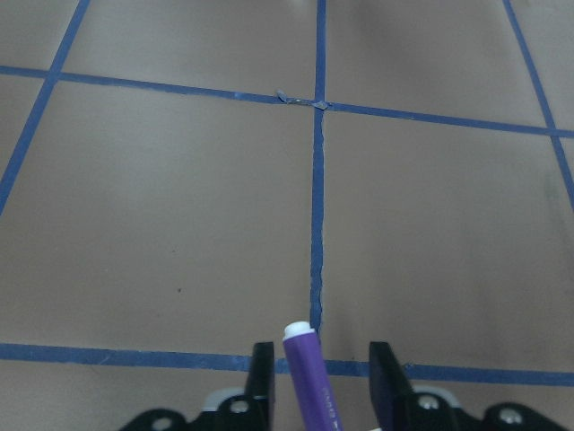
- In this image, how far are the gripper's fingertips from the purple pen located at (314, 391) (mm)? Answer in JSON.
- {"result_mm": 18}
